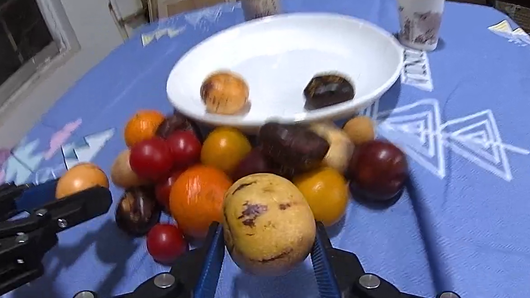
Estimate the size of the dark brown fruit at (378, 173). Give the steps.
Real size ≈ 3.8 cm
Endpoints: (378, 139), (378, 200)
Size in the image = 200 - 139 = 61 px
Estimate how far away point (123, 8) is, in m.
1.269
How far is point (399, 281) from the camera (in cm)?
13.4
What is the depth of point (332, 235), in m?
0.166
